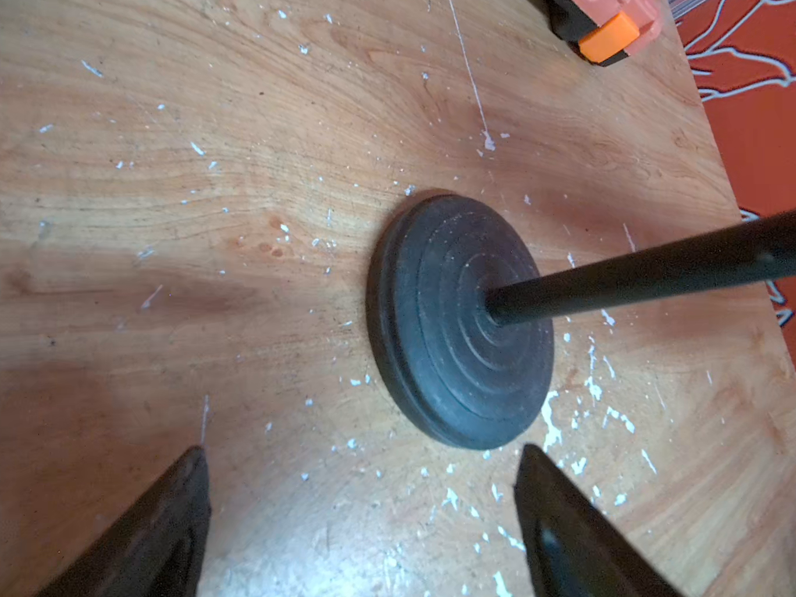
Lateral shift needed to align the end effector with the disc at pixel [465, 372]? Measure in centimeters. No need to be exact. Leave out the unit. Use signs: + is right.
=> +4
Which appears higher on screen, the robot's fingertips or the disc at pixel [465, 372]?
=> the disc at pixel [465, 372]
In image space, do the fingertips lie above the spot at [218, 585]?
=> yes
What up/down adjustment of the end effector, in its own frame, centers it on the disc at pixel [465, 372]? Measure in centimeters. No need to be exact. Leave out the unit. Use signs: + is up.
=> -3
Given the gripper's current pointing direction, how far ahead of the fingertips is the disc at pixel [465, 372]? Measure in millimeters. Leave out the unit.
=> 62
